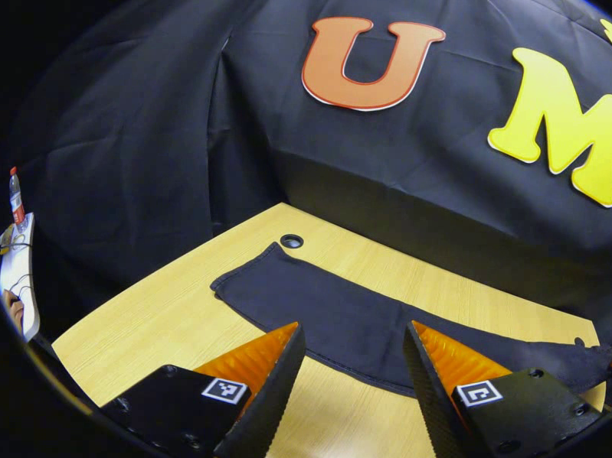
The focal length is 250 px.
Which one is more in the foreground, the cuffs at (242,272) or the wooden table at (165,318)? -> the wooden table
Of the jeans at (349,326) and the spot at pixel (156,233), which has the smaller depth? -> the jeans at (349,326)
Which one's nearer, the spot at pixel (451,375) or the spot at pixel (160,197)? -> the spot at pixel (451,375)
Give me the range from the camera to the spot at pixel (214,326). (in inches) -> roughly 13.5 inches
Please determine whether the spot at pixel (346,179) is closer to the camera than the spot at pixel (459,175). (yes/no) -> no
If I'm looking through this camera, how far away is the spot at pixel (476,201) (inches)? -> roughly 15.1 inches
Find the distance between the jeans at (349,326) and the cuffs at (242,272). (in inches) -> roughly 8.5 inches
